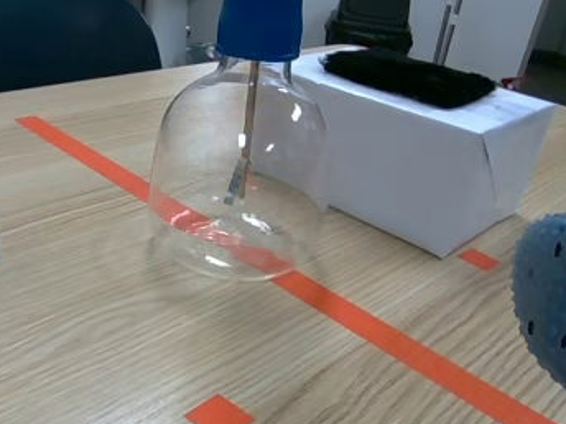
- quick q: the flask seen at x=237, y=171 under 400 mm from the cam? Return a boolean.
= True
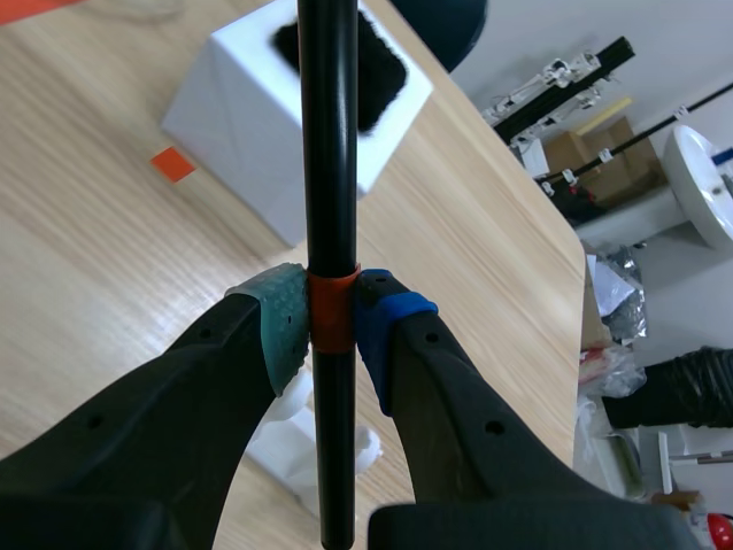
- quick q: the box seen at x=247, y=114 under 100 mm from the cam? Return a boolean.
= False
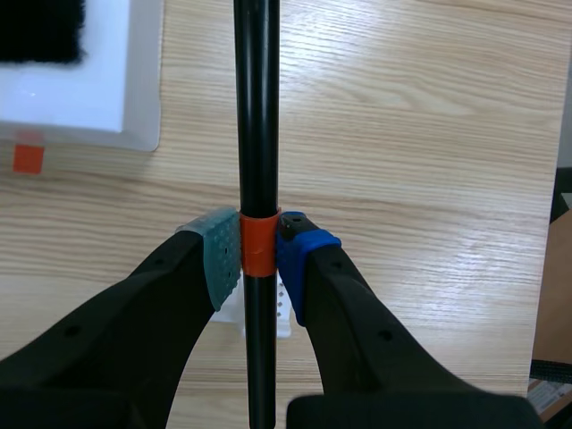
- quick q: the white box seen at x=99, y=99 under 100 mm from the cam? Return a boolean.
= False
